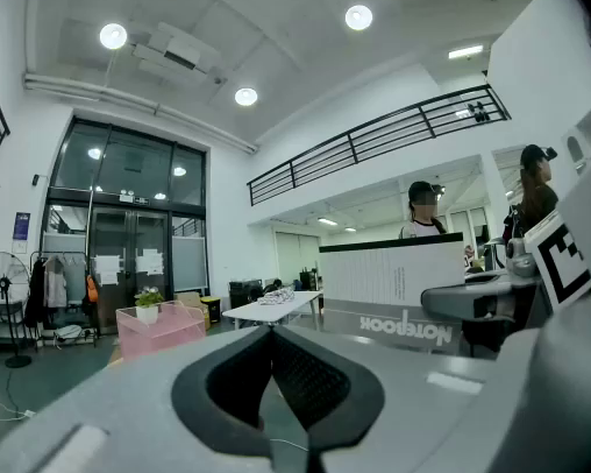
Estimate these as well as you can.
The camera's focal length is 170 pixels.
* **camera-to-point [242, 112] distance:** 14 feet
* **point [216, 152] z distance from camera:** 14 feet
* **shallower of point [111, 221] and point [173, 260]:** point [111, 221]
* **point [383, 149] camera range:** 10 feet
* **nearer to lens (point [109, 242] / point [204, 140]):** point [109, 242]
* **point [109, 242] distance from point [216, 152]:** 12 feet
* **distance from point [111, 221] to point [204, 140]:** 10 feet
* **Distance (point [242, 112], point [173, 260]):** 14 feet
